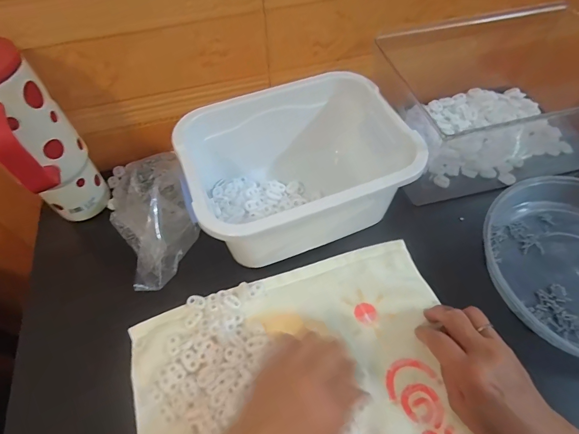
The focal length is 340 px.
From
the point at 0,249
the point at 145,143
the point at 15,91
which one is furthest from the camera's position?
the point at 0,249

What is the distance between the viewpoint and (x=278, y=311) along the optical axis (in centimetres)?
39.0

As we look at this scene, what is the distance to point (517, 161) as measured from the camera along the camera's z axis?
50.3 centimetres

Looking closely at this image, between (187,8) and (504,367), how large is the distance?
48.8 cm

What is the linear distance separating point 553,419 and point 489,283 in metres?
0.147

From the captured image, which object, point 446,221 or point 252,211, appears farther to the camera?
point 446,221

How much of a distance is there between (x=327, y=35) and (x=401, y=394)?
17.13 inches

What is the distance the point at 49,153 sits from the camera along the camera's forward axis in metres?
0.372

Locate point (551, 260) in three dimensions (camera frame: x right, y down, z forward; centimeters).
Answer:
(32.0, 5.4, 41.9)

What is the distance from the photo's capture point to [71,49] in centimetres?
37.4

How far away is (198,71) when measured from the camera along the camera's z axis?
1.495 feet

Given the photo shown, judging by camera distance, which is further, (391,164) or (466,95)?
(466,95)

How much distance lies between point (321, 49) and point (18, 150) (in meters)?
0.370

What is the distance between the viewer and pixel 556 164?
49.9cm

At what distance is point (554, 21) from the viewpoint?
0.513 m

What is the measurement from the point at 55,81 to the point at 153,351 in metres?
0.332

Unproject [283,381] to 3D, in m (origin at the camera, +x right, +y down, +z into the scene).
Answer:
(-0.005, 0.128, 0.266)

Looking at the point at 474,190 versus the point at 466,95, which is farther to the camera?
the point at 466,95

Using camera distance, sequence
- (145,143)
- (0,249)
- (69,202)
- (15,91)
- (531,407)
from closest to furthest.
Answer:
(531,407), (15,91), (69,202), (145,143), (0,249)

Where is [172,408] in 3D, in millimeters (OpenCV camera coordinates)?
(-113, 185, 332)

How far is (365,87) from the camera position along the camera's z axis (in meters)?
0.430

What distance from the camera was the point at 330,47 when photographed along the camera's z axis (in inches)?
18.43

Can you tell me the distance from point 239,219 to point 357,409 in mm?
230
